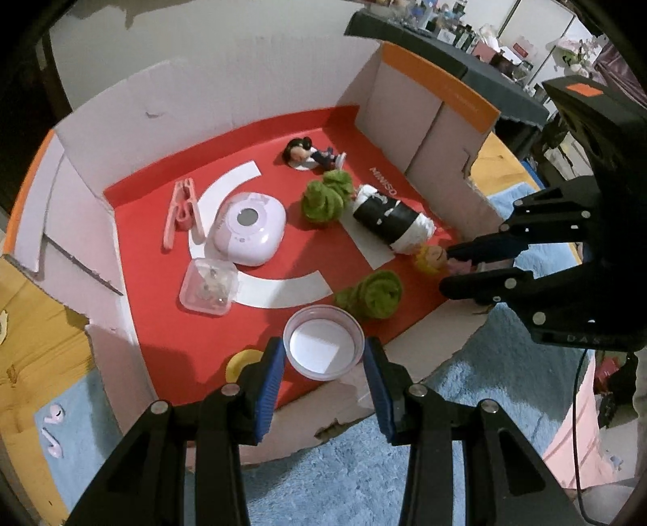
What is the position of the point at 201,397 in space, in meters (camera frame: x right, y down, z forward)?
(-0.075, 0.071, 0.127)

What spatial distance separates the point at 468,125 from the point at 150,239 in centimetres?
25.4

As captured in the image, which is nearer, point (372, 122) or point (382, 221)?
point (382, 221)

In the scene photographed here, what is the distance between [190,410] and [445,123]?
0.236 m

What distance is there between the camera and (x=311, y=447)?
0.309ft

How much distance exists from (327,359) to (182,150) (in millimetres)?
190

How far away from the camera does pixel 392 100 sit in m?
0.179

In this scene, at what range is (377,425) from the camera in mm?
139

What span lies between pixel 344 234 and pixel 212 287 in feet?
0.327

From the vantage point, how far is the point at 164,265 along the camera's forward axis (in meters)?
0.151

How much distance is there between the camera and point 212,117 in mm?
150

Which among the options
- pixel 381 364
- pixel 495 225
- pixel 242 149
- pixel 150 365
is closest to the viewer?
pixel 381 364

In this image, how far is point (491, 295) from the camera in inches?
4.75

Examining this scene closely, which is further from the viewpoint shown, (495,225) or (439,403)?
(495,225)

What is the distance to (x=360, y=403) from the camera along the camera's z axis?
10.9 cm

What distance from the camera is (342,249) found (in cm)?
17.6

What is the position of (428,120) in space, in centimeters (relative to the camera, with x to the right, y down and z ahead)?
(8.6, -13.2, 16.1)

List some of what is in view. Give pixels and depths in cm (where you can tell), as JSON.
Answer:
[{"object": "yellow cap", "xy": [242, 362]}, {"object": "box", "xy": [251, 101], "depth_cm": 15.5}, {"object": "pink peg", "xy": [182, 213], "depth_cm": 15.8}]
